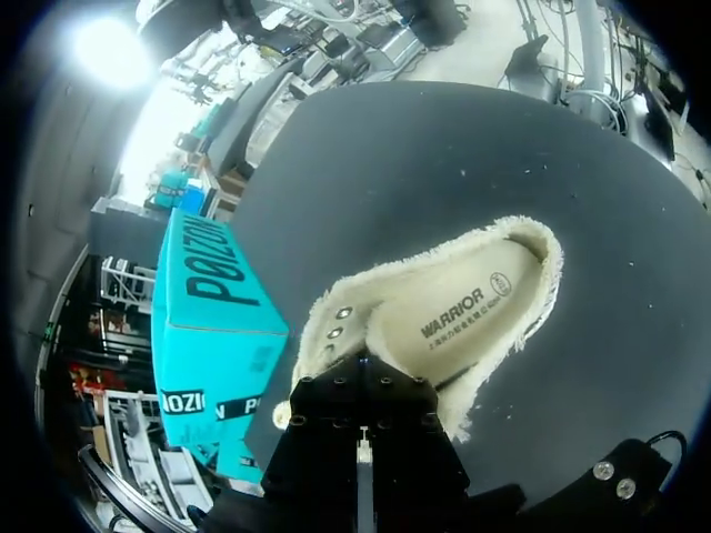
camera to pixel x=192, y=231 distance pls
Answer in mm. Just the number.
351

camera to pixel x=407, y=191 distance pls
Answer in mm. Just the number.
220

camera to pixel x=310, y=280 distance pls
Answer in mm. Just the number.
277

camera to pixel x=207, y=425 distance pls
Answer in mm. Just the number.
243

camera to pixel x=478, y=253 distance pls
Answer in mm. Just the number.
136

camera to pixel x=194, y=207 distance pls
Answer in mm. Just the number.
1020

